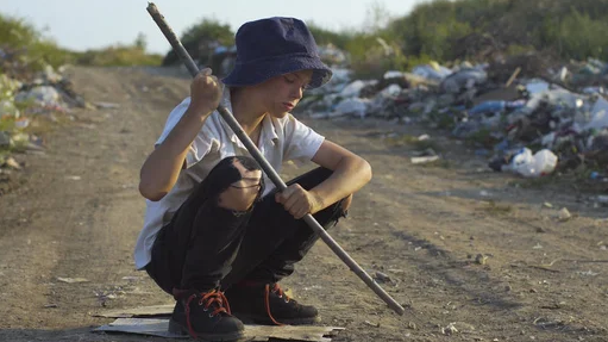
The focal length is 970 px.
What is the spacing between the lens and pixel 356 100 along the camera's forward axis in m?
15.3

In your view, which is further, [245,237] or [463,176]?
[463,176]

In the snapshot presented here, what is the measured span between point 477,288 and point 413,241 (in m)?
1.42

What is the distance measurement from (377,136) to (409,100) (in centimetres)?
225

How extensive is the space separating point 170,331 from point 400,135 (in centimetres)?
953

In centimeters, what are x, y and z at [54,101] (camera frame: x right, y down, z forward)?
(-389, -107, 1513)

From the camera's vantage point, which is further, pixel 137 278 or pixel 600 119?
pixel 600 119

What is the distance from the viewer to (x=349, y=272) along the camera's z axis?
5006 mm

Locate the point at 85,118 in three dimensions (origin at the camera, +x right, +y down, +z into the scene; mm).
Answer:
(-3289, -787, 14602)

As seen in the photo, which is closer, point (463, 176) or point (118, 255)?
point (118, 255)

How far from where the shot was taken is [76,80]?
20.9m

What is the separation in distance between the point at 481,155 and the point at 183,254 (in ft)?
26.7

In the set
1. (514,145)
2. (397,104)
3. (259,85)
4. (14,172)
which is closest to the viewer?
(259,85)

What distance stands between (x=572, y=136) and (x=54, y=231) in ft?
20.1

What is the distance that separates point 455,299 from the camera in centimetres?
427

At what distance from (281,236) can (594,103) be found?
8.73 metres

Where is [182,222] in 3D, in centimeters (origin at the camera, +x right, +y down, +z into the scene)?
(-41, 17, 326)

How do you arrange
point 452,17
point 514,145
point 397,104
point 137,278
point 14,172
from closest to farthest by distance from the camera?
point 137,278 < point 14,172 < point 514,145 < point 397,104 < point 452,17

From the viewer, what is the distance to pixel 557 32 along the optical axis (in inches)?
757

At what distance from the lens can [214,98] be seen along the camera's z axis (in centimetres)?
305

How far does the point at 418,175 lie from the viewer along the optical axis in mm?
9485

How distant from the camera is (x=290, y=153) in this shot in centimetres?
359

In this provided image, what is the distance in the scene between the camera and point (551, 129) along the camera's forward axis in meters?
11.3
